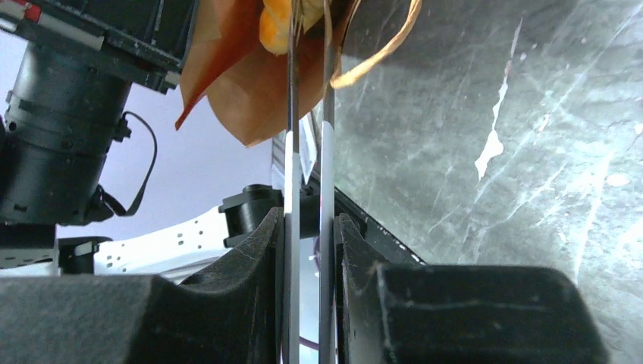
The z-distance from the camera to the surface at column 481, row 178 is 26 centimeters.
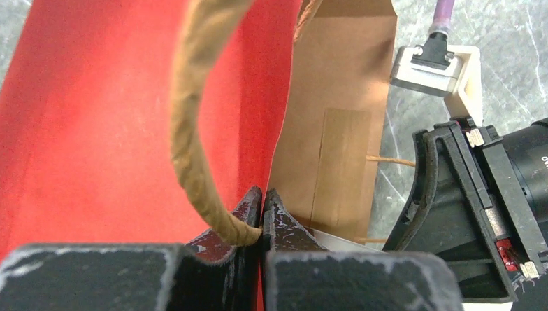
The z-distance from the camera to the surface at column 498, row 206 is 17 centimeters.
